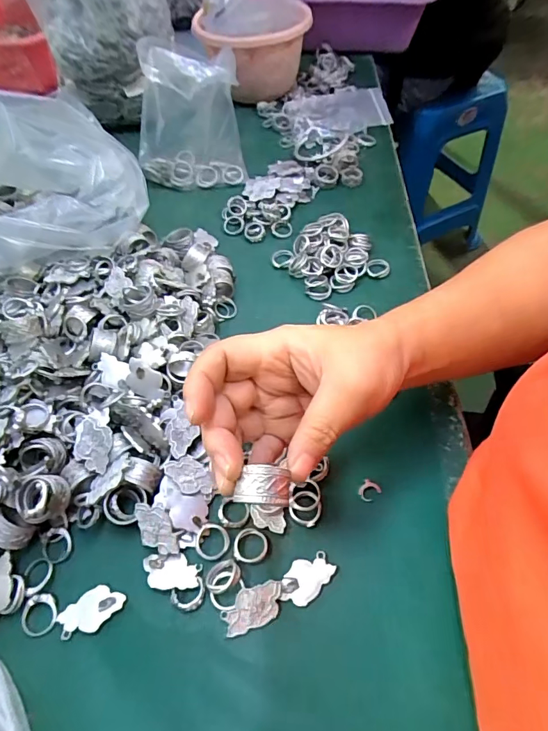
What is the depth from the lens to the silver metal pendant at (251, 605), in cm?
27.1
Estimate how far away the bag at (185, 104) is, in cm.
47.8
